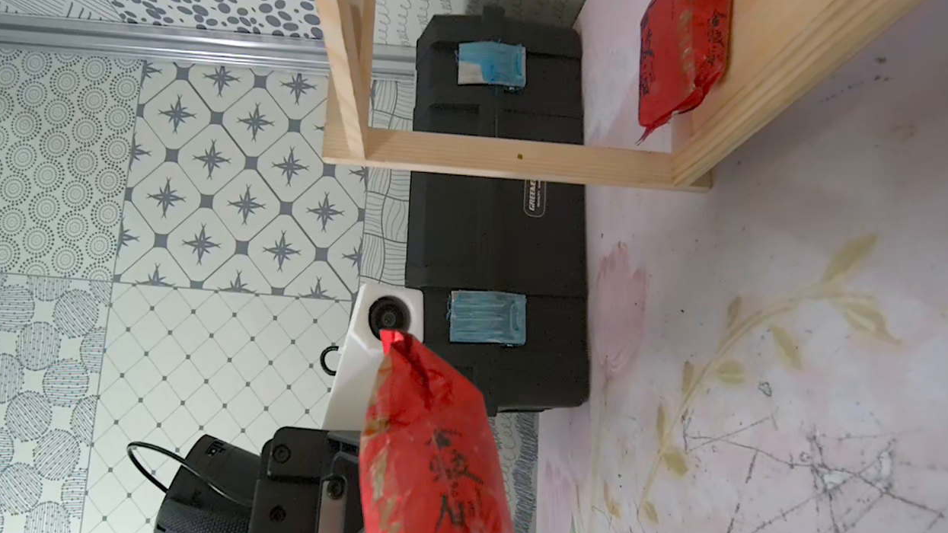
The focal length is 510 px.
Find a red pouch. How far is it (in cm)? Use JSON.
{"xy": [686, 18], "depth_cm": 25.6}
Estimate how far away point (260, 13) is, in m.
0.680
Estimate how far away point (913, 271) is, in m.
0.179
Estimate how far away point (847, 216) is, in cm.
20.7
